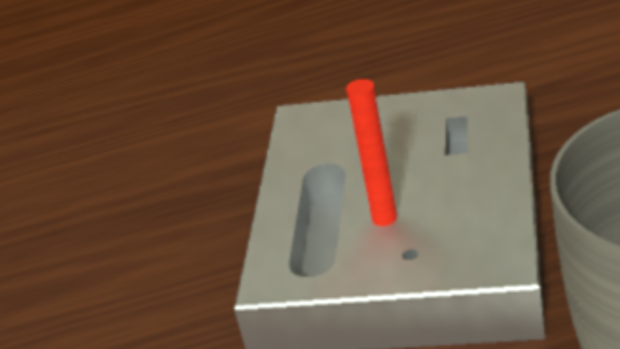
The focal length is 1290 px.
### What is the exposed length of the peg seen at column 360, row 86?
4 centimetres

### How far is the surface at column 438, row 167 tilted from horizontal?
0°

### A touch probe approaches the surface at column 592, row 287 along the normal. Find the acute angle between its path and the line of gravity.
88°

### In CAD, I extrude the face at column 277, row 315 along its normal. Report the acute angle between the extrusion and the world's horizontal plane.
1°

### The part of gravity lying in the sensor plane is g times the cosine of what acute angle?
35°

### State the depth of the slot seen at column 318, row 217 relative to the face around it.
1 centimetre

